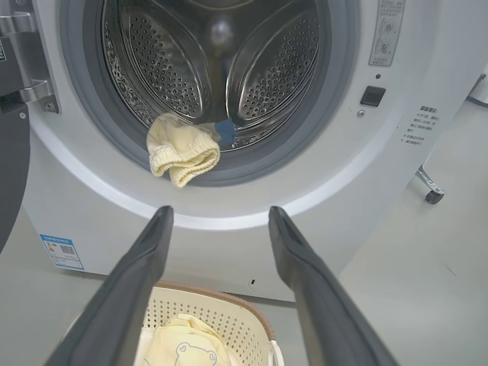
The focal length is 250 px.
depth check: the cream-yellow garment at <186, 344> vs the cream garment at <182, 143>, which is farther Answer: the cream-yellow garment
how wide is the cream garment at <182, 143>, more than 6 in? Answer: nope
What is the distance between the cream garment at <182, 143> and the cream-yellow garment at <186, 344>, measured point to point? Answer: 33.5 cm
